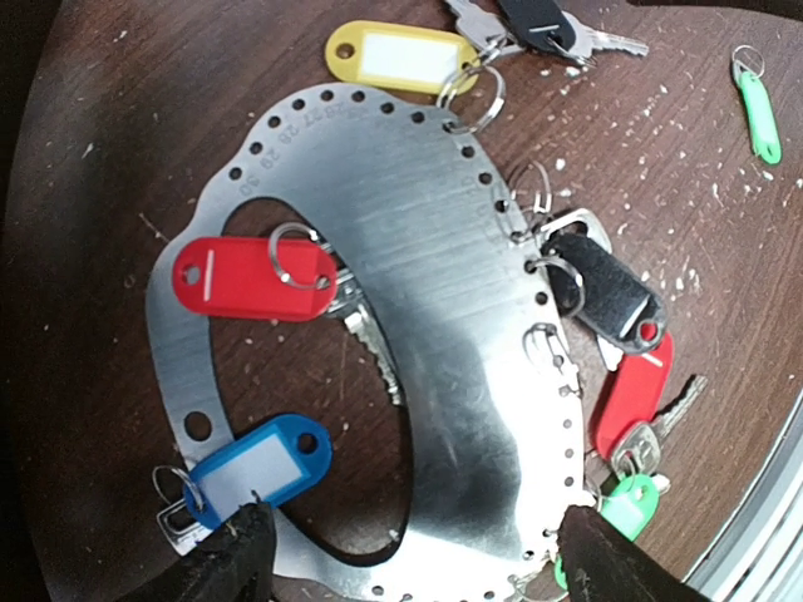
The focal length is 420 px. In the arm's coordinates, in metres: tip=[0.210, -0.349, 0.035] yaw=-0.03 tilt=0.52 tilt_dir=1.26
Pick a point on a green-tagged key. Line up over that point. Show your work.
Green-tagged key: pixel (631, 504)
Where the gripper would land: (406, 497)
Gap right in the image ≈ 0.077 m
Gap up in the image ≈ -0.012 m
Image right, in the arm's axes = (cos(yaw), sin(yaw)) = (cos(-0.03), sin(-0.03)) = (1.000, -0.030)
Image up, in the arm's axes = (-sin(yaw), cos(yaw)) = (0.030, 1.000)
Move = gap right × image right + gap up × image up = 0.077 × (1.000, -0.030) + (-0.012) × (0.030, 1.000) = (0.077, -0.014) m
Goal = tip + move = (0.210, -0.349) + (0.077, -0.014) = (0.287, -0.363) m
Distance to move = √(0.077² + (-0.014)²) = 0.078 m
Lined up before moving (within 0.02 m)? 0.078 ≥ 0.02, so no
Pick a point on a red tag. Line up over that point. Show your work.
Red tag: pixel (223, 276)
Where the gripper would land: (406, 497)
Gap right in the image ≈ -0.051 m
Gap up in the image ≈ 0.064 m
Image right, in the arm's axes = (cos(yaw), sin(yaw)) = (cos(-0.03), sin(-0.03)) = (1.000, -0.030)
Image up, in the arm's axes = (-sin(yaw), cos(yaw)) = (0.030, 1.000)
Move = gap right × image right + gap up × image up = -0.051 × (1.000, -0.030) + 0.064 × (0.030, 1.000) = (-0.049, 0.066) m
Goal = tip + move = (0.210, -0.349) + (-0.049, 0.066) = (0.161, -0.283) m
Distance to move = √((-0.049)² + 0.066²) = 0.082 m
Lined up before moving (within 0.02 m)? 0.082 ≥ 0.02, so no
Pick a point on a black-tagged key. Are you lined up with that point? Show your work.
Black-tagged key: pixel (540, 25)
Where the gripper would land: (406, 497)
Gap right in the image ≈ 0.046 m
Gap up in the image ≈ 0.156 m
Image right, in the arm's axes = (cos(yaw), sin(yaw)) = (cos(-0.03), sin(-0.03)) = (1.000, -0.030)
Image up, in the arm's axes = (-sin(yaw), cos(yaw)) = (0.030, 1.000)
Move = gap right × image right + gap up × image up = 0.046 × (1.000, -0.030) + 0.156 × (0.030, 1.000) = (0.051, 0.155) m
Goal = tip + move = (0.210, -0.349) + (0.051, 0.155) = (0.261, -0.194) m
Distance to move = √(0.051² + 0.155²) = 0.163 m
Lined up (within 0.02 m)? 0.163 ≥ 0.02, so no
